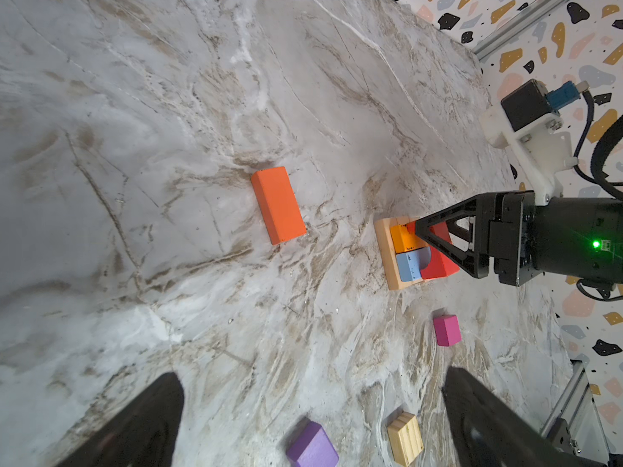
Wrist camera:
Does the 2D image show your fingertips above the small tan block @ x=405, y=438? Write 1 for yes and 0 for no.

1

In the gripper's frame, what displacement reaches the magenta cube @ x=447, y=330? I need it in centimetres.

right 16.1; down 17.3; forward 19.3

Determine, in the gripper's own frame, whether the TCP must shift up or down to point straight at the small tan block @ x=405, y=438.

down

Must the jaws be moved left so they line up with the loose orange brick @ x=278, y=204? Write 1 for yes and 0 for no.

1

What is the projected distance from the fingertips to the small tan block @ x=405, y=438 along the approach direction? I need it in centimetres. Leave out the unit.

9.6

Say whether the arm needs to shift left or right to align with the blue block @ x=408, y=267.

right

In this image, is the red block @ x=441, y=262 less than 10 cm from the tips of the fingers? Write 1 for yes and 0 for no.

0

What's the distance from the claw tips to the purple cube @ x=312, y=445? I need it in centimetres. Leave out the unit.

15.7

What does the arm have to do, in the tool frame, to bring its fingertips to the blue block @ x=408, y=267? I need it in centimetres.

right 10.2; down 8.8; forward 19.4

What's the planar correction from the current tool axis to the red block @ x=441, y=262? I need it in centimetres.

right 13.4; down 8.0

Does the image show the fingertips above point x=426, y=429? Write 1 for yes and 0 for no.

1

